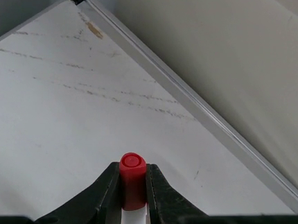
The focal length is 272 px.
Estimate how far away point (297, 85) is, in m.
0.313
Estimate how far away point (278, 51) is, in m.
0.302
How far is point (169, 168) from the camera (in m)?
0.352
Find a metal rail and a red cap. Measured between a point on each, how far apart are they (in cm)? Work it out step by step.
Metal rail: at (213, 118), depth ≈ 41.1 cm
Red cap: at (132, 177), depth ≈ 12.8 cm
Difference across the image ≈ 12.0 cm
Depth difference = 41.1 - 12.8 = 28.3 cm
Distance = √(difference across the image² + depth difference²) = √(12.0² + 28.3²) = 30.7 cm
